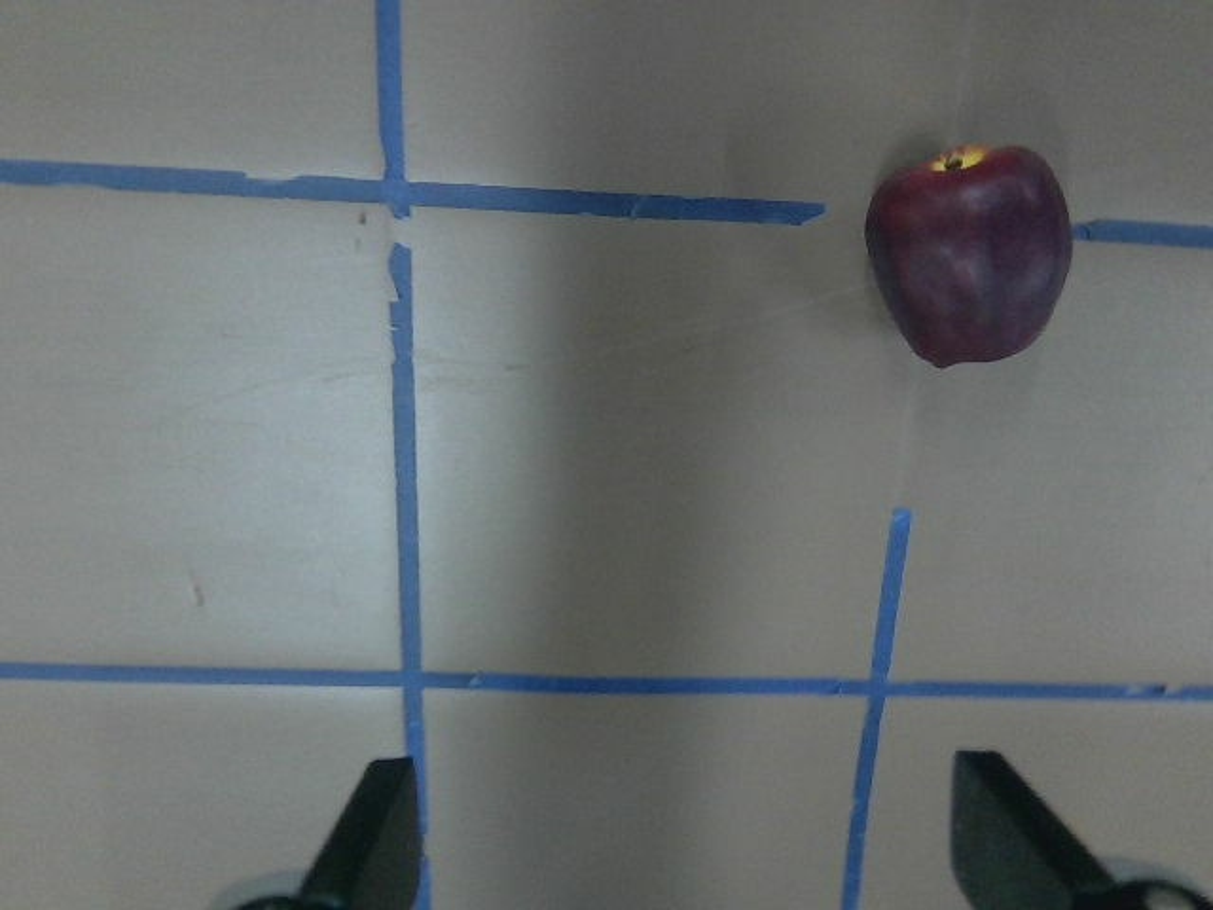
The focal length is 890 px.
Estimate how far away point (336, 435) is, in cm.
41.4
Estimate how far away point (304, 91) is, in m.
0.36
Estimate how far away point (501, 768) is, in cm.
48.4
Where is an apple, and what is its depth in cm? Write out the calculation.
Position in the image: (967, 228)
Endpoints: (942, 154), (1009, 356)
Apparent span = √((1009 - 942)² + (356 - 154)²) = 213 px
True span ≈ 8.7 cm
Depth = focal length · true span / apparent span = 890 · 8.7 / 213 = 36.4 cm
